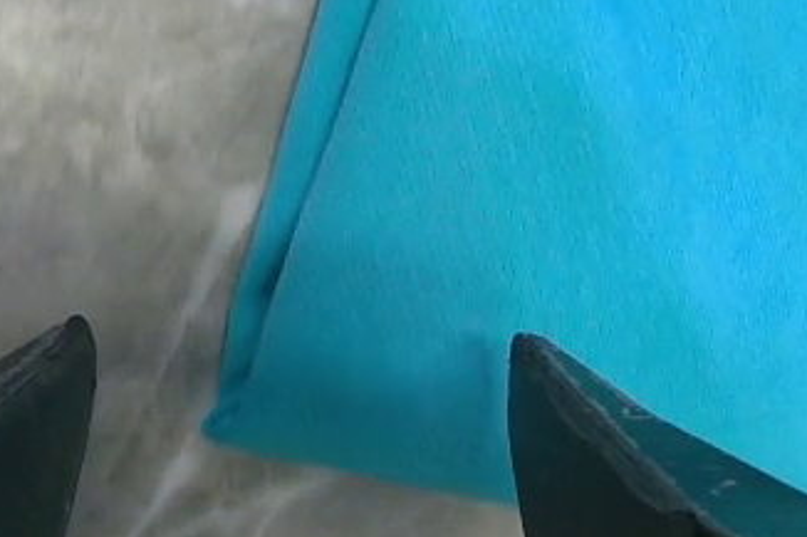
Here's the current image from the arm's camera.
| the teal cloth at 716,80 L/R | Right |
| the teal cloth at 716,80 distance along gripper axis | 6.4 centimeters |
